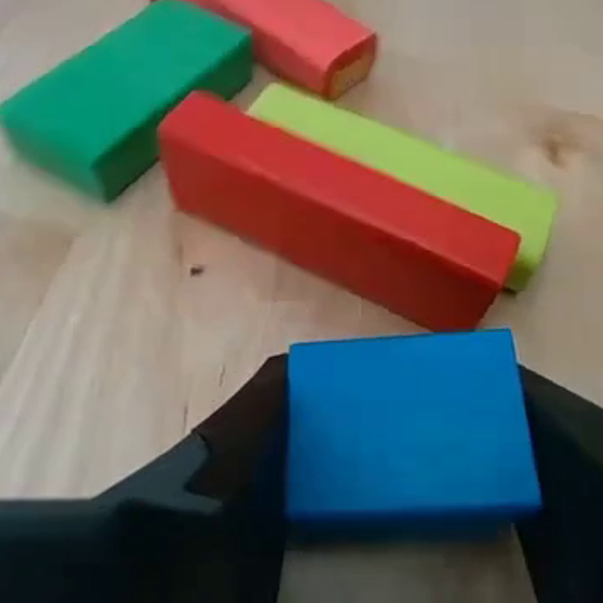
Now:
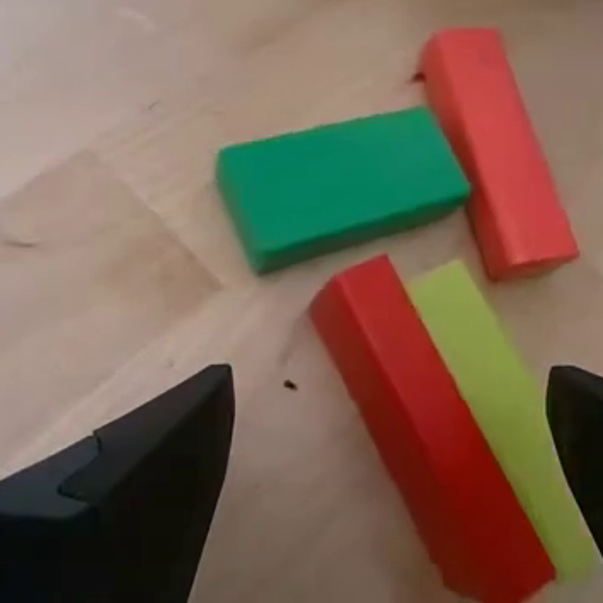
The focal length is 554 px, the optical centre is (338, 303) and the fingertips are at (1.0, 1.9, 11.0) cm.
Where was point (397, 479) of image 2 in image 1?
[348, 284]
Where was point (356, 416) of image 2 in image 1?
[279, 263]
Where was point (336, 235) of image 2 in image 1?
[153, 122]
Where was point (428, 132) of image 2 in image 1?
[187, 12]
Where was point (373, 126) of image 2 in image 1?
[132, 29]
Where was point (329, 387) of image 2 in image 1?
[237, 254]
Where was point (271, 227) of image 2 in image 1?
[84, 139]
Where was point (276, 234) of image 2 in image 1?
[94, 138]
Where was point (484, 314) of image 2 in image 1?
[341, 113]
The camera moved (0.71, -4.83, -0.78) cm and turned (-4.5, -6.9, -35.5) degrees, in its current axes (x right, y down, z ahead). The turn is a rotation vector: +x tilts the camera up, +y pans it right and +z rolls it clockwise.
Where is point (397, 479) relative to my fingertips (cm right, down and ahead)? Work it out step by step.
In image 1: (348, 284)
Lens distortion: small
Corrected for the turn = (348, 284) rotated by (4.5, 6.9, 35.5) degrees = (434, 272)
Disparity in y = 272 − 479 = -207 px
Pixels from centre = 272 − 303 = -31 px
Depth = (focal length × move down − pixels from centre × move ahead) ÷ disparity = (554 × (-4.83) − (-31) × (-0.78)) ÷ (-207) = (-2675.82 − 24.18) ÷ (-207) = -2700 ÷ (-207) = 13.0 cm
Right of the camera = (x − centre x) × depth ÷ focal length = (397 − 338) × 13.0 ÷ 554 = 1.4 cm
Down from the camera = (y − centre y) × depth ÷ focal length = (479 − 303) × 13.0 ÷ 554 = 4.1 cm
From the fingertips = (right, down, depth) − fingertips = (1.4, 4.1, 13.0) − (1.0, 1.9, 11.0) = (0.4, 2.2, 2.0) cm
Between the fingers? no
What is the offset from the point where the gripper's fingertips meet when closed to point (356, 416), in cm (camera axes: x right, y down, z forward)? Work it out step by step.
In image 1: (279, 263)
Lens distortion: small
Corrected for the turn = (279, 263) rotated by (4.5, 6.9, 35.5) degrees = (389, 215)
Disparity in y = 215 − 416 = -201 px
Pixels from centre = 215 − 303 = -88 px
Depth = (focal length × move down − pixels from centre × move ahead) ÷ disparity = (554 × (-4.83) − (-88) × (-0.78)) ÷ (-201) = (-2675.82 − 68.64) ÷ (-201) = -2744.46 ÷ (-201) = 13.7 cm
Right of the camera = (x − centre x) × depth ÷ focal length = (356 − 338) × 13.7 ÷ 554 = 0.4 cm
Down from the camera = (y − centre y) × depth ÷ focal length = (416 − 303) × 13.7 ÷ 554 = 2.8 cm
From the fingertips = (right, down, depth) − fingertips = (0.4, 2.8, 13.7) − (1.0, 1.9, 11.0) = (-0.6, 0.9, 2.7) cm
Between the fingers? no
